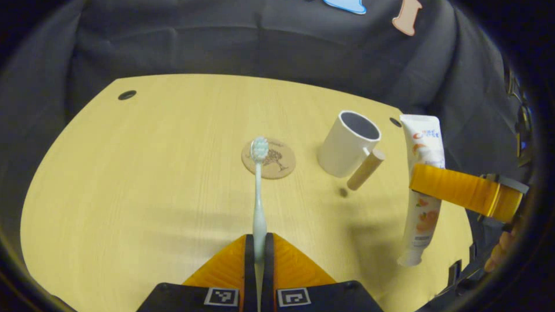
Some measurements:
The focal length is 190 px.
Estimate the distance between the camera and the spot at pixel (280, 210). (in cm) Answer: 29.6cm.
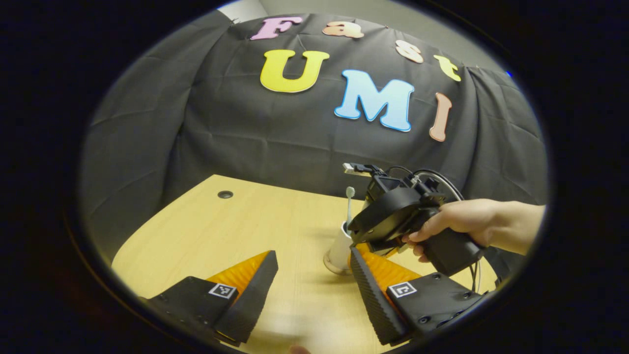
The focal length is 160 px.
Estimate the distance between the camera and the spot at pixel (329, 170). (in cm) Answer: 80.5cm.
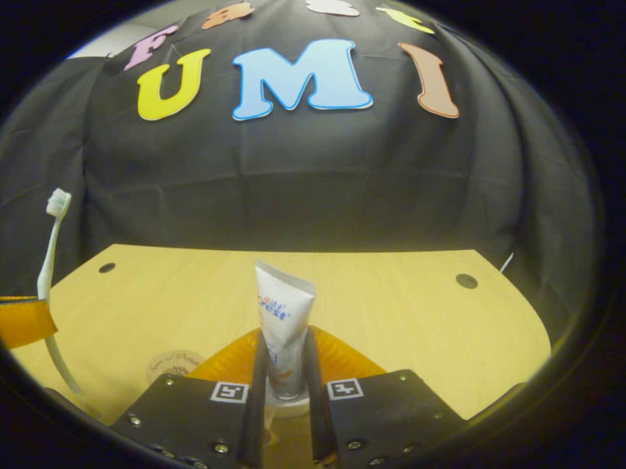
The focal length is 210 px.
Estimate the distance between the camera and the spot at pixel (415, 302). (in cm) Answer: 30.8cm.
